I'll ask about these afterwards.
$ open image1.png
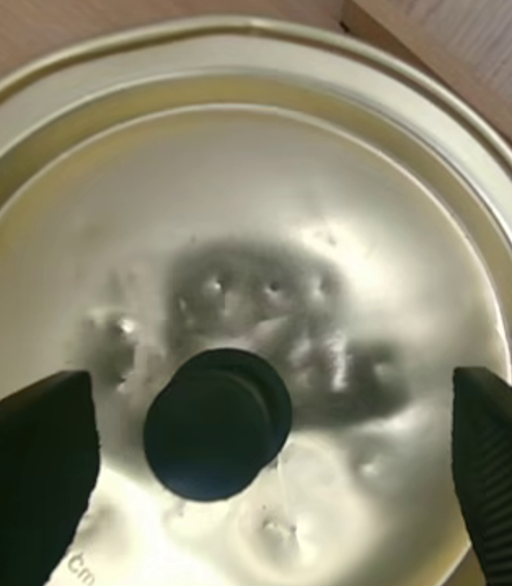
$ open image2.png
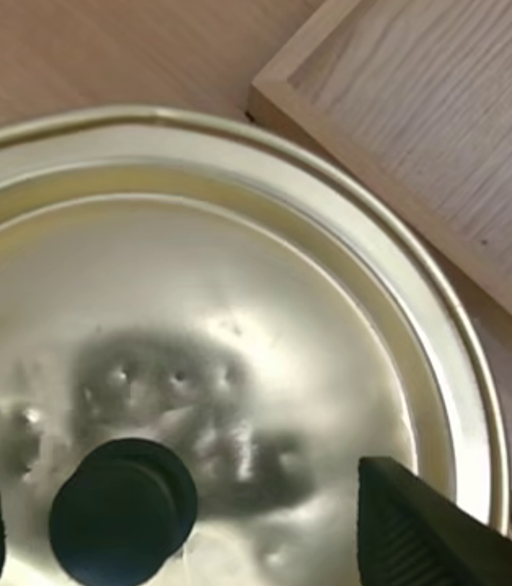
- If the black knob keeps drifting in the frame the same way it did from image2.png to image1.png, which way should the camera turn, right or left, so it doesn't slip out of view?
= right
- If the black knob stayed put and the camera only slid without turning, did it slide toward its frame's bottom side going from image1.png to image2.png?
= no
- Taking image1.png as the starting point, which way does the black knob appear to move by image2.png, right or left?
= left
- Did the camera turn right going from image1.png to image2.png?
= yes
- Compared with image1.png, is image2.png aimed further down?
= no
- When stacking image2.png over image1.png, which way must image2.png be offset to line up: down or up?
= up
